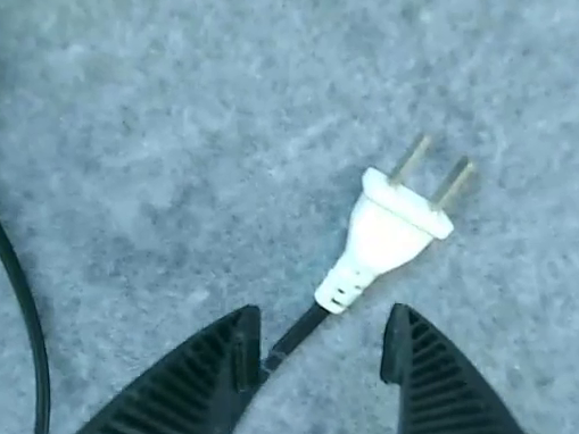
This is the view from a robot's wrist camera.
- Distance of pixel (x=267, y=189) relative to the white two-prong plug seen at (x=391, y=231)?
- Around 3.5cm, point to point.
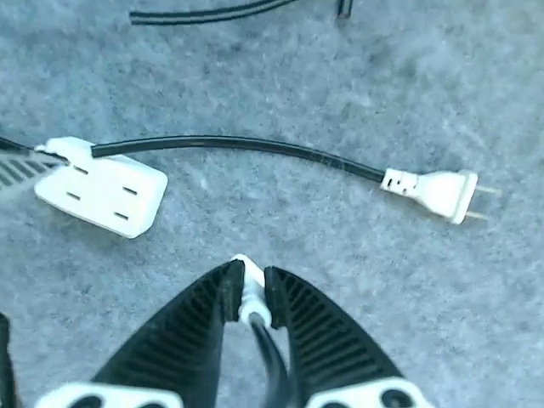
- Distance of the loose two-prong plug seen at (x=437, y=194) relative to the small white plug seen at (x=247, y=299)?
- Around 10.3cm, point to point.
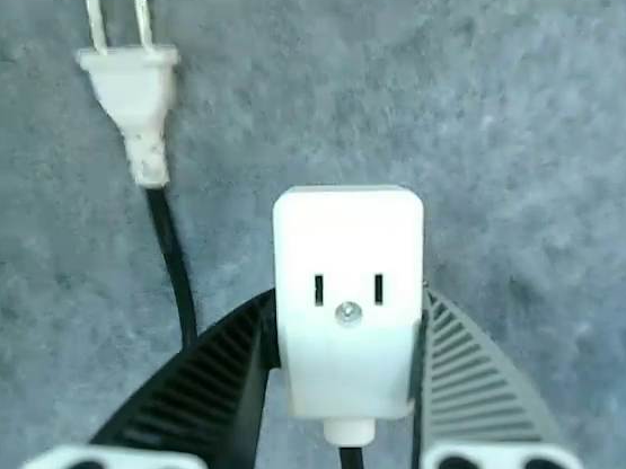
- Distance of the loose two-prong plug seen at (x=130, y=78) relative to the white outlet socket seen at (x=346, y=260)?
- Around 7.6cm, point to point.
